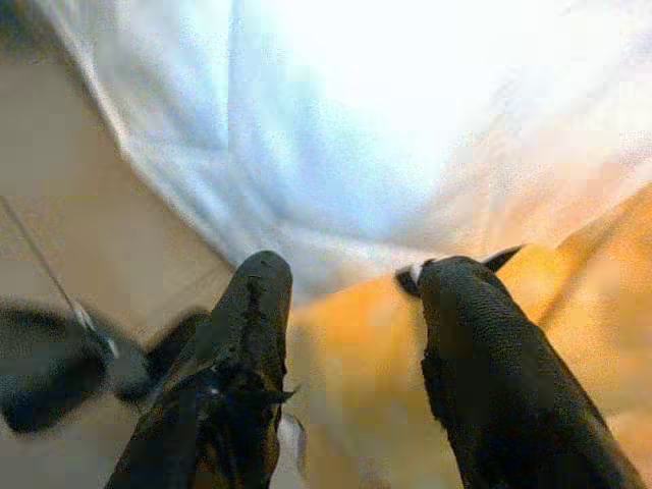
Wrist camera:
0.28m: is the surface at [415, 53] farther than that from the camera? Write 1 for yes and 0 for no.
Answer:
0
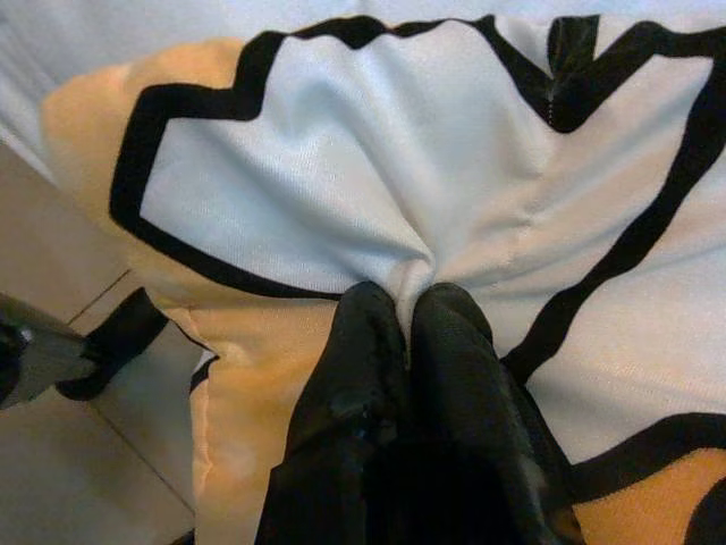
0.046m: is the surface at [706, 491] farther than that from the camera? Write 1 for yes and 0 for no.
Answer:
1
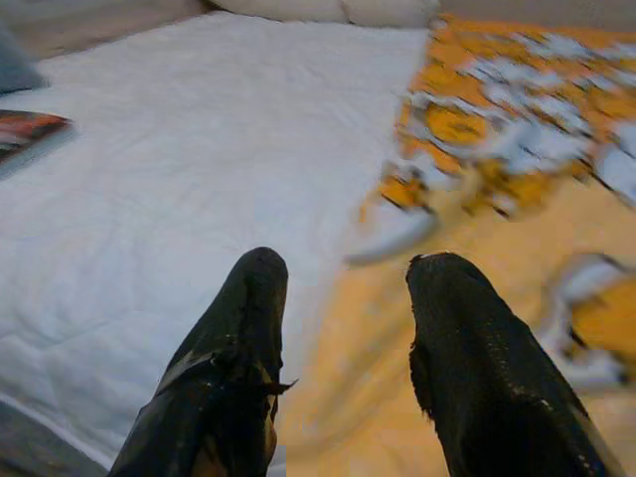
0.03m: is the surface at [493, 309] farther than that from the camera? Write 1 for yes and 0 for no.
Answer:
1
